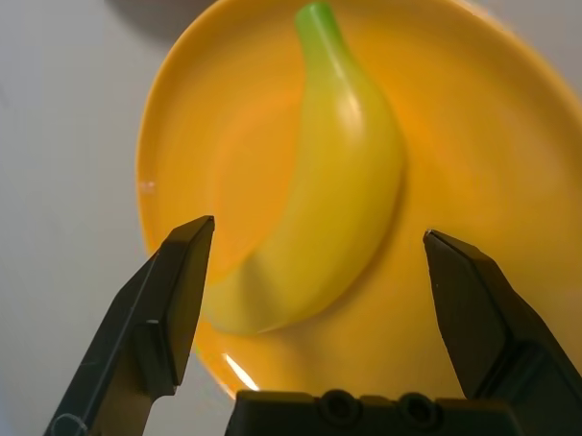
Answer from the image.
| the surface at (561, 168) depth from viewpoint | 0.103 m |
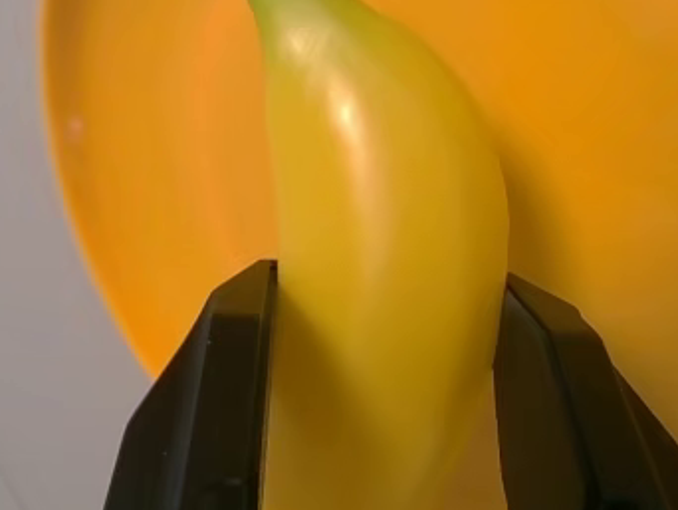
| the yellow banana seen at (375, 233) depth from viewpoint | 0.104 m |
